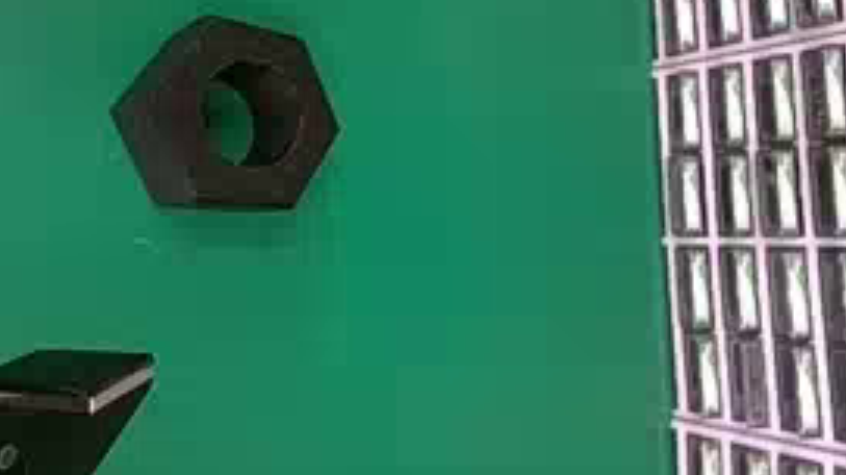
Input: How wide do my fingers need to spread to hold the black hexagonal nut?
Output: 9.3 cm.
Input: Tell me how far into the scene the black hexagonal nut sits, measured from the camera.
Output: 30.6 cm.
